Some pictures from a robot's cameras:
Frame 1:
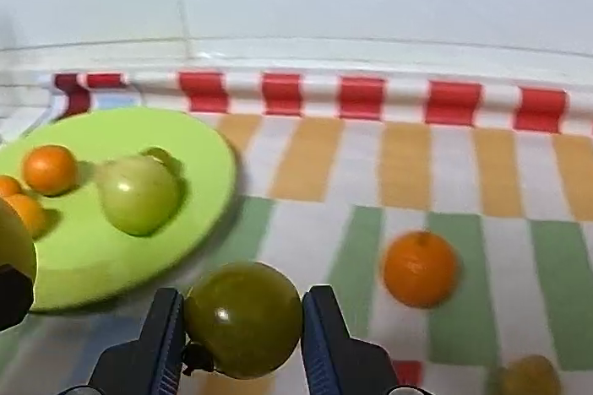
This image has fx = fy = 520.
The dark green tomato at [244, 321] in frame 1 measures 1 inch across.
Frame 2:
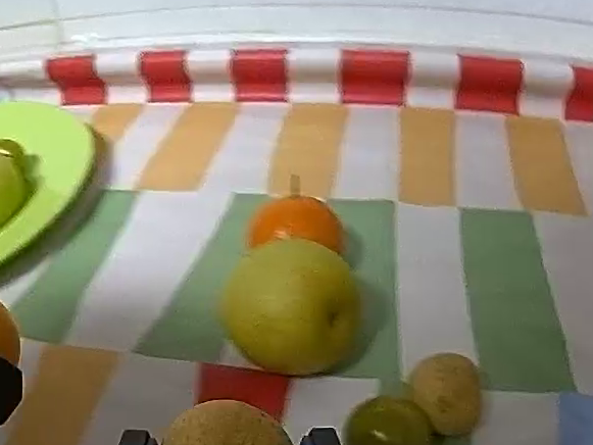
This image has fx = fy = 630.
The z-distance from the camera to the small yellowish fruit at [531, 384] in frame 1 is 7 inches.
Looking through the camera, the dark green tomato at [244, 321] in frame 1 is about 4 inches away.
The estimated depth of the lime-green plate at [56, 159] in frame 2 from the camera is 14 inches.
